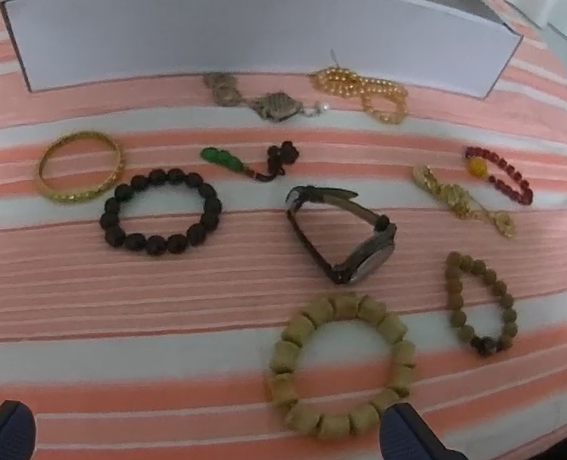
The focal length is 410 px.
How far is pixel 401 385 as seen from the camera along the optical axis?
0.218 m

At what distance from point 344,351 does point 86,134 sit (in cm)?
23.9

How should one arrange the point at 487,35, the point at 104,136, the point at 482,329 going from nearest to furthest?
1. the point at 482,329
2. the point at 104,136
3. the point at 487,35

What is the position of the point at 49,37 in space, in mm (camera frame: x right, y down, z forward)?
(-176, -163, 270)

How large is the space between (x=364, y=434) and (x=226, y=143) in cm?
22.0

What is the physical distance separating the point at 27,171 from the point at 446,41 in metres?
0.390

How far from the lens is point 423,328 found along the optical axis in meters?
0.252

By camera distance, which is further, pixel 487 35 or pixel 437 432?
pixel 487 35

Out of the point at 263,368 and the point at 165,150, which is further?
the point at 165,150

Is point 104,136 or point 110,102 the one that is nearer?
point 104,136

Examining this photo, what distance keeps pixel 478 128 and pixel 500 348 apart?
0.239 m

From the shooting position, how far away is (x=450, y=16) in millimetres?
332

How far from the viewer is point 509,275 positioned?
0.966ft

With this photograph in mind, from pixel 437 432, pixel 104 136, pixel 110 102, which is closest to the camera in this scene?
pixel 437 432

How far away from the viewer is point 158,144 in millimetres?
292

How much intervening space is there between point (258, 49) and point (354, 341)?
9.96 inches

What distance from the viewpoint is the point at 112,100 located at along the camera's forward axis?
311mm

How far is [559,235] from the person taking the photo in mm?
339

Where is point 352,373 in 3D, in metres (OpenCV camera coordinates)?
(0.042, 0.081, 0.226)

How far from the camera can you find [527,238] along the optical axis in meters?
0.323

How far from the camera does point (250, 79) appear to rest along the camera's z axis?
354mm

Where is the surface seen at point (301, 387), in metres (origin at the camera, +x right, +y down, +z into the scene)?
(0.012, 0.085, 0.216)

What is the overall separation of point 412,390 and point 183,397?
0.135 meters
